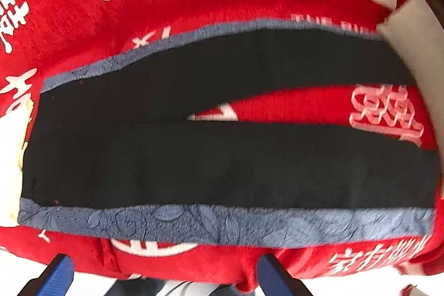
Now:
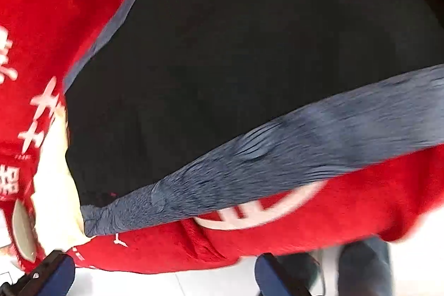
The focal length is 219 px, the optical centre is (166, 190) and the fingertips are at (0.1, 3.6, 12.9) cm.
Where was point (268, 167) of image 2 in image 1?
[170, 227]
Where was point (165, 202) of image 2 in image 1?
[98, 223]
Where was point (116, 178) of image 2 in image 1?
[66, 194]
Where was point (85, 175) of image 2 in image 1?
[37, 178]
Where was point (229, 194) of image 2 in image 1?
[141, 233]
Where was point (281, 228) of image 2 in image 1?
[165, 262]
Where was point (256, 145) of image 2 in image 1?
[167, 214]
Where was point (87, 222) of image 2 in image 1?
[22, 212]
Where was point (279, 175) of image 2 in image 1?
[174, 233]
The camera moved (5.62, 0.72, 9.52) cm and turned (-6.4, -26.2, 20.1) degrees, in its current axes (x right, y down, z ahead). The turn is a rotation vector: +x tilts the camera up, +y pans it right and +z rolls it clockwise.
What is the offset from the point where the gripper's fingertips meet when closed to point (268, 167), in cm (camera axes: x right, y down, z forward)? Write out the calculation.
Same point in image 1: (170, 227)
Lens distortion: too large to triangulate
Depth: about 12.1 cm
Right of the camera: about 6.2 cm
Down from the camera: about -1.4 cm
From the fingertips = (right, down, depth) - fingertips = (6.2, -1.4, 12.1) - (0.1, 3.6, 12.9) = (6.1, -5.0, -0.8) cm
Would the fingertips close on that exact spot? no
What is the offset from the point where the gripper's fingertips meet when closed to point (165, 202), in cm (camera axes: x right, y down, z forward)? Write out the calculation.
Same point in image 1: (98, 223)
Lens distortion: too large to triangulate
Depth: about 19.2 cm
Right of the camera = (x - centre x) * depth / focal length = (165 - 166) * 19.2 / 219 = -0.1 cm
Down from the camera = (y - centre y) * depth / focal length = (202 - 190) * 19.2 / 219 = 1.1 cm
From the fingertips = (right, down, depth) - fingertips = (-0.1, 1.1, 19.2) - (0.1, 3.6, 12.9) = (-0.2, -2.5, 6.3) cm
Would the fingertips close on that exact spot? no
